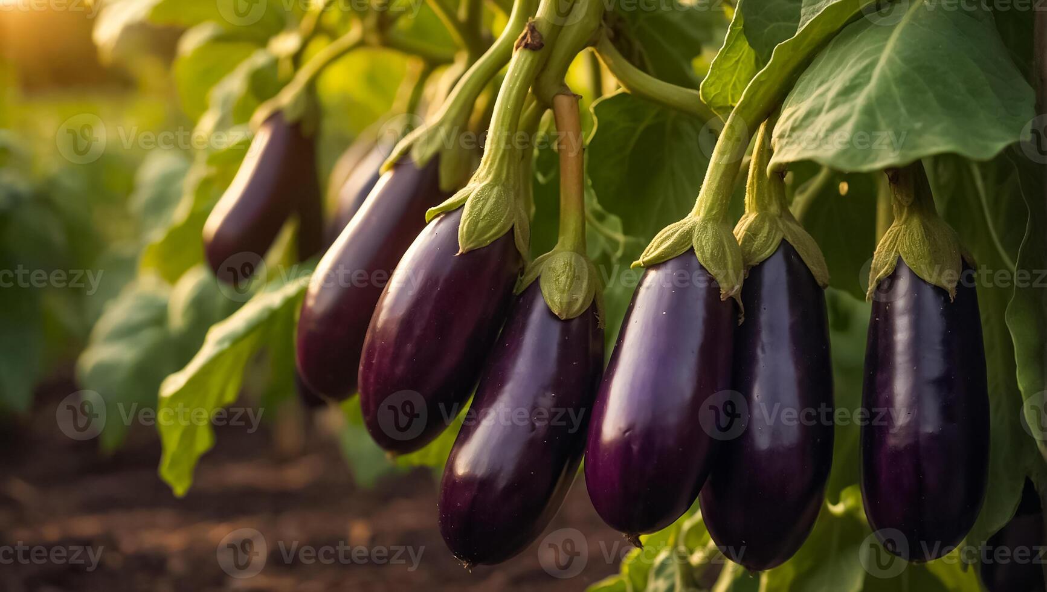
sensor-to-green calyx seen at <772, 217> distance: 720 millimetres
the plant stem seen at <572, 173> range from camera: 770 millimetres
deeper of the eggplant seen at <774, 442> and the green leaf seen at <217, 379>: the green leaf
